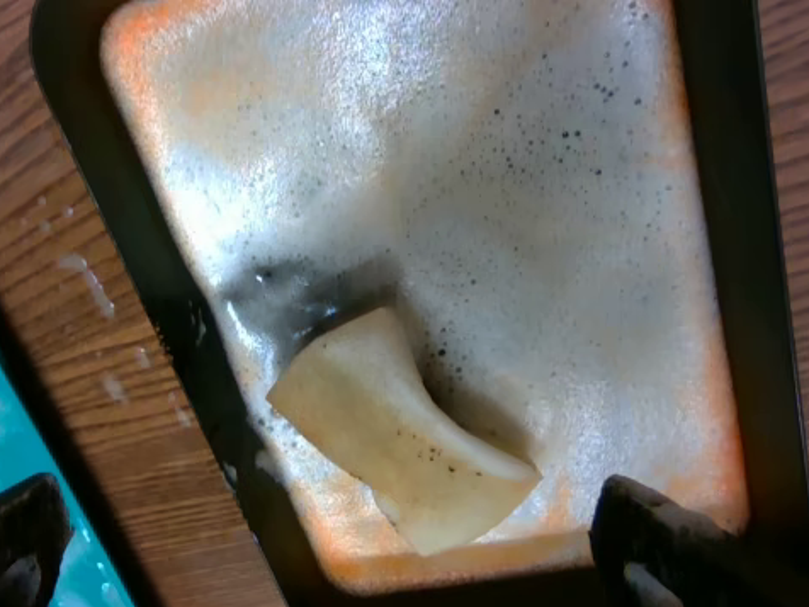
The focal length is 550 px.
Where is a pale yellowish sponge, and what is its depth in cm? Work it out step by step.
Pixel: (400, 434)
Edge pixels: (314, 338), (486, 531)
Span in the image = sqrt((486 - 314)**2 + (531 - 338)**2) = 259 px
Real span ~ 10.0 cm
Distance from the camera = focal length * real span / span in the image = 550 * 10.0 / 259 = 21.2 cm
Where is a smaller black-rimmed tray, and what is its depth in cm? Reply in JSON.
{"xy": [740, 255], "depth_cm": 17.1}
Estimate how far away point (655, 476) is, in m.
0.210
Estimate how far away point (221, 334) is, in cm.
22.1
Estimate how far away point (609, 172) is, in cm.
17.7
